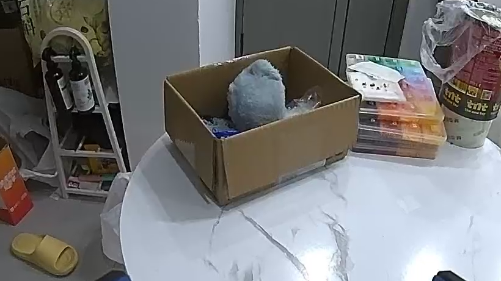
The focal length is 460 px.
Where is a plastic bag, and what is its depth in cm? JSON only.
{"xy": [462, 28], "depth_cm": 57.1}
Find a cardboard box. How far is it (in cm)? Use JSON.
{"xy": [238, 165], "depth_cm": 49.4}
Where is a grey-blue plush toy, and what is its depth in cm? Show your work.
Pixel: (255, 96)
Opposite edges: (228, 103), (284, 84)
Size in the image = √((284 − 228)² + (103 − 84)²) = 59 px
Real size ≈ 7.7 cm
Distance = focal length × real size ÷ size in the image = 460 × 7.7 ÷ 59 = 60.0 cm
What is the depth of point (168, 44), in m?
1.16
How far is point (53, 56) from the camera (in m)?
1.11
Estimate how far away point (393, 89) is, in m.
0.65
